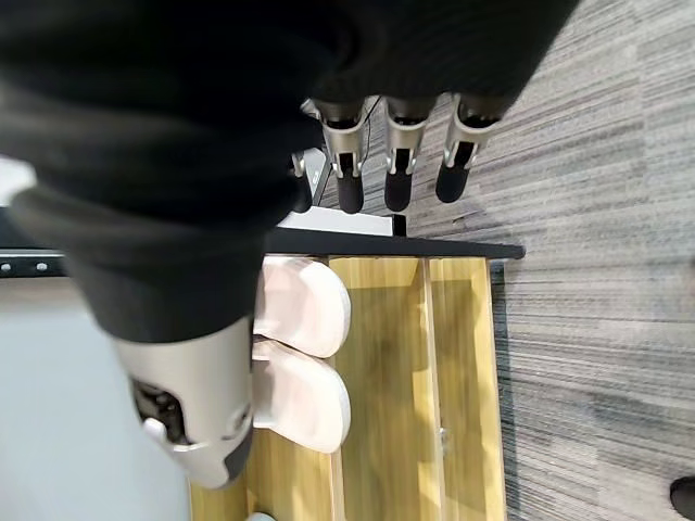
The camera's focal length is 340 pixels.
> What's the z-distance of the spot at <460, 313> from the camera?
60.8 centimeters
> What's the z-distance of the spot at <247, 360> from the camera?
6.7 centimeters
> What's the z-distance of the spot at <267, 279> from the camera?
38.0 centimeters
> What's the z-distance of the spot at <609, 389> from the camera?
53.8 centimeters
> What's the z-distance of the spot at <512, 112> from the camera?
62.9 centimeters
